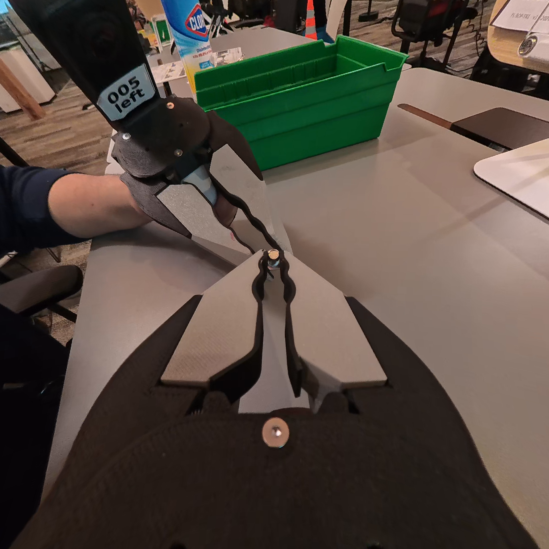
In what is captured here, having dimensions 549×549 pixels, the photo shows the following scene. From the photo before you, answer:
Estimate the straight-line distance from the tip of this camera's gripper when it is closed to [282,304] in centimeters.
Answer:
8.9

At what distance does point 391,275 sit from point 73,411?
0.312m

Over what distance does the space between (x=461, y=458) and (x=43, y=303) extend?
524mm

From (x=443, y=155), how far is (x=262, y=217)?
1.095 feet

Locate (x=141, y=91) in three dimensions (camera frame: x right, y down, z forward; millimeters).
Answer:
(-93, -127, 161)

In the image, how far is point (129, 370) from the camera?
0.216 feet

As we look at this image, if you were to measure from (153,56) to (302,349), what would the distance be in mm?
1733

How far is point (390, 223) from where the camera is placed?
273 mm

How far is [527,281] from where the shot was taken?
0.207 meters

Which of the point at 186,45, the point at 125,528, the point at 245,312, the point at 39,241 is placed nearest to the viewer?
the point at 125,528

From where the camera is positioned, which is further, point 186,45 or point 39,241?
point 186,45

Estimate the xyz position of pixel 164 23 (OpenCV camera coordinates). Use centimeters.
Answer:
(-62.4, -142.9, 131.0)

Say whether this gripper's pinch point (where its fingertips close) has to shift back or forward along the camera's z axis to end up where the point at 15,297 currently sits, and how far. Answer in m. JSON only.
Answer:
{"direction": "forward", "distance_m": 0.222}

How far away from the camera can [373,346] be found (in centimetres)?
7.4

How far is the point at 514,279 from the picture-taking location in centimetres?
20.9

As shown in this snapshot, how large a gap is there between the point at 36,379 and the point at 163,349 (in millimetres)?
290

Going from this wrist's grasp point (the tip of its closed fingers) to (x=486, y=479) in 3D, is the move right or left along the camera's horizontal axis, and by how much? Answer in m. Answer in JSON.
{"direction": "right", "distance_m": 0.044}

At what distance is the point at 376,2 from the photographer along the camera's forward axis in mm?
4855

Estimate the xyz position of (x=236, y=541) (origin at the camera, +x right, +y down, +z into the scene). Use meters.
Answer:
(-0.006, 0.043, 0.037)

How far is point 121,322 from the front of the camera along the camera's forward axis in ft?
0.797

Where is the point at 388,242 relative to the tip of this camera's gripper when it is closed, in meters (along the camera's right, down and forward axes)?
(0.128, -0.022, 0.104)

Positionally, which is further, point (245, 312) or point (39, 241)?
point (39, 241)

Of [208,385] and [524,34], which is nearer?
[208,385]

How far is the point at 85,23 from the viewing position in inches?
4.23

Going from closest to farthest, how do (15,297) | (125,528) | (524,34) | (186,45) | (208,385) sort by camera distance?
(125,528)
(208,385)
(524,34)
(15,297)
(186,45)

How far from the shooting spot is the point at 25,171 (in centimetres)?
29.9

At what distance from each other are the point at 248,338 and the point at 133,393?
3.4 centimetres
